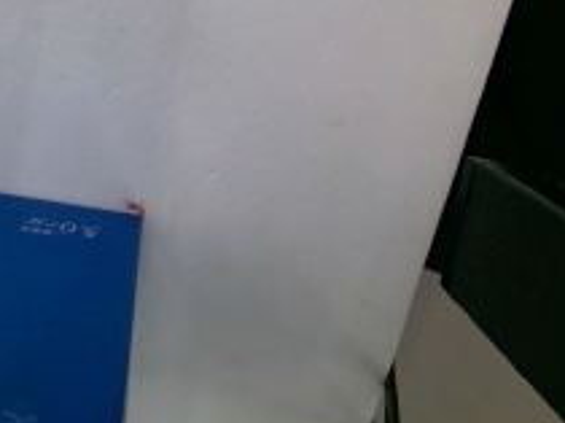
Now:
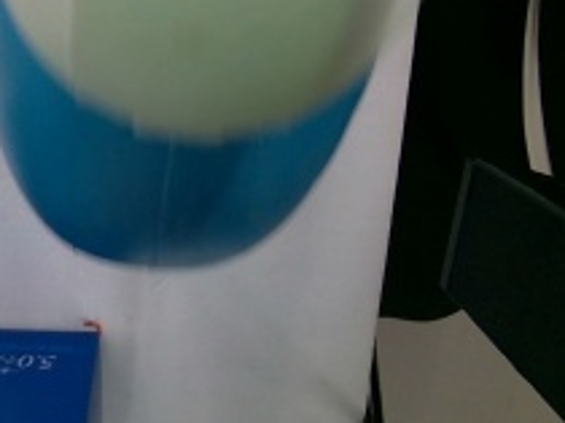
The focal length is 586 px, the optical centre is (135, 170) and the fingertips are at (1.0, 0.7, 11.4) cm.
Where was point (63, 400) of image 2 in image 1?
[107, 283]
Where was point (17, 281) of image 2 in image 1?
[64, 149]
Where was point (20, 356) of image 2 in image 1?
[62, 223]
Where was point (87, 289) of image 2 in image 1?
[135, 168]
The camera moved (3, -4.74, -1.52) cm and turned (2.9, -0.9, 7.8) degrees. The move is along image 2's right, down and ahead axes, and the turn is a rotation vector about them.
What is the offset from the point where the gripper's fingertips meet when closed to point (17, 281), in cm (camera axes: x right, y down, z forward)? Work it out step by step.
Match in image 1: (64, 149)
Lens distortion: small
Corrected for the turn = (64, 149) rotated by (-2.9, 0.9, -7.8) degrees = (73, 188)
Disparity in y = 188 - 281 = -93 px
Pixels from centre = 188 - 170 = 18 px
Depth = (focal length × move down - pixels from centre × move ahead) / disparity = (586 × (-4.74) - 18 × (-1.52)) / (-93) = (-2777.64 - (-27.36)) / (-93) = -2750.28 / (-93) = 29.6 cm
Right of the camera = (x - centre x) × depth / focal length = (17 - 135) × 29.6 / 586 = -6.0 cm
Down from the camera = (y - centre y) × depth / focal length = (281 - 170) × 29.6 / 586 = 5.6 cm
Offset = (right, down, depth) - fingertips = (-6.0, 5.6, 29.6) - (1.0, 0.7, 11.4) = (-7.0, 4.9, 18.2) cm
Between the fingers? no
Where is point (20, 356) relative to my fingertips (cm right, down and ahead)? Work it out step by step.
Match in image 1: (62, 223)
Lens distortion: small
Corrected for the turn = (62, 223) rotated by (-2.9, 0.9, -7.8) degrees = (81, 262)
Disparity in y = 262 - 356 = -94 px
Pixels from centre = 262 - 170 = 92 px
Depth = (focal length × move down - pixels from centre × move ahead) / disparity = (586 × (-4.74) - 92 × (-1.52)) / (-94) = (-2777.64 - (-139.84)) / (-94) = -2637.8 / (-94) = 28.1 cm
Right of the camera = (x - centre x) × depth / focal length = (20 - 135) × 28.1 / 586 = -5.5 cm
Down from the camera = (y - centre y) × depth / focal length = (356 - 170) × 28.1 / 586 = 8.9 cm
Offset = (right, down, depth) - fingertips = (-5.5, 8.9, 28.1) - (1.0, 0.7, 11.4) = (-6.5, 8.2, 16.7) cm
Between the fingers? no
